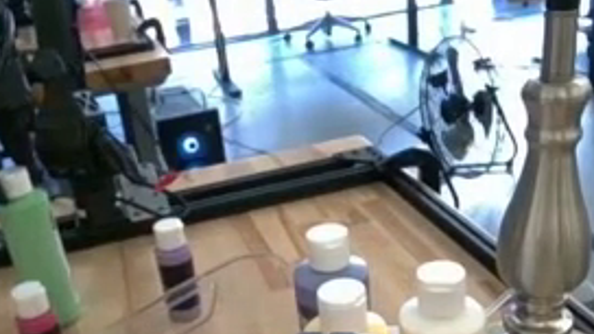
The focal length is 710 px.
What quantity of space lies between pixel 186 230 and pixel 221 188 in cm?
8.8

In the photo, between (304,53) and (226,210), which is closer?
(226,210)

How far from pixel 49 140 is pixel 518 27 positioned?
3483 mm

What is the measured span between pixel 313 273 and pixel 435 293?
95 millimetres

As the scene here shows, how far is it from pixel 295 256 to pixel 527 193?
0.361 meters

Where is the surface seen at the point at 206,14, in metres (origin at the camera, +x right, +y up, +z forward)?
(-0.546, 0.900, 4.377)

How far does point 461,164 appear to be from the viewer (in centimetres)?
264.8

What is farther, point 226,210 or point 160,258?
point 226,210

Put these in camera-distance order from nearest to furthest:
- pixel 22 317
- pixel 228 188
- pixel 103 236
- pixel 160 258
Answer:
1. pixel 22 317
2. pixel 160 258
3. pixel 103 236
4. pixel 228 188

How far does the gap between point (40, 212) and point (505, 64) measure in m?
3.162

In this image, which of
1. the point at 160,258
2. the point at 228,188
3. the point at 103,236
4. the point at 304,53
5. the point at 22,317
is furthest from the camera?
the point at 304,53

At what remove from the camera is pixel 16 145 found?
0.661m

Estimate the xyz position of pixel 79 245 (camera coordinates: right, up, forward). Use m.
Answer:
(-0.266, -0.096, 0.856)

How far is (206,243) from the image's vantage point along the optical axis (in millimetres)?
830

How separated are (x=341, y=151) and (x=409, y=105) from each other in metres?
2.531

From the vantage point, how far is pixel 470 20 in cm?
477.9

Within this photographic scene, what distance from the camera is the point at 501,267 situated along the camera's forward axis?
0.485 meters

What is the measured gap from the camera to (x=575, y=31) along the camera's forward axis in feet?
1.357

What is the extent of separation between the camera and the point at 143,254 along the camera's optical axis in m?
0.828

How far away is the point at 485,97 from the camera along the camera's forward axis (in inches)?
106.68

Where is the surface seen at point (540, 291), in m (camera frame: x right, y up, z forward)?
(0.158, -0.082, 0.463)

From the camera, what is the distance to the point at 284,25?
4.770 m

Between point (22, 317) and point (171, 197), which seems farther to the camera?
point (171, 197)
